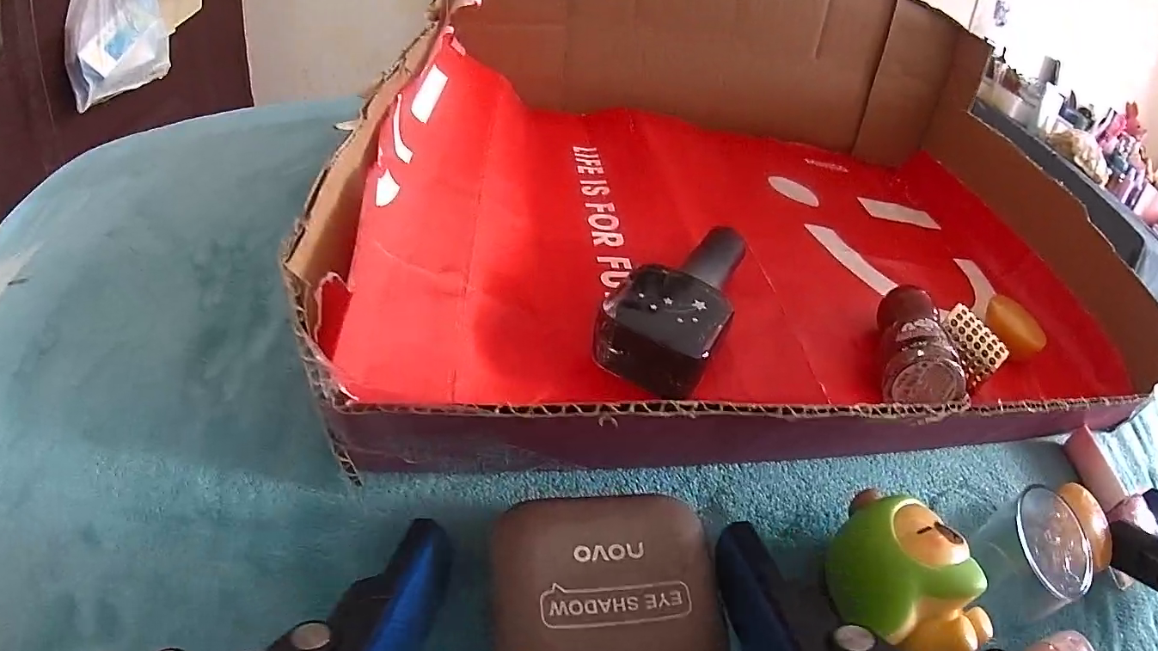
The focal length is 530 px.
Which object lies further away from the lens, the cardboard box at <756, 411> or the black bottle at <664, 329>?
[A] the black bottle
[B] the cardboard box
A
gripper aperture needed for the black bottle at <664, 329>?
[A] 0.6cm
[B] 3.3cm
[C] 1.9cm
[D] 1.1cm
B
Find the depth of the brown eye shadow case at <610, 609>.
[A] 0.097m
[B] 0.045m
A
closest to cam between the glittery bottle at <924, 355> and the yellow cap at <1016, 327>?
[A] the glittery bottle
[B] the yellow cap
A
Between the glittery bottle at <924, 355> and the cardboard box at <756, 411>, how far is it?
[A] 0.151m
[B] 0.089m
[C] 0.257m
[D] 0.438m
B
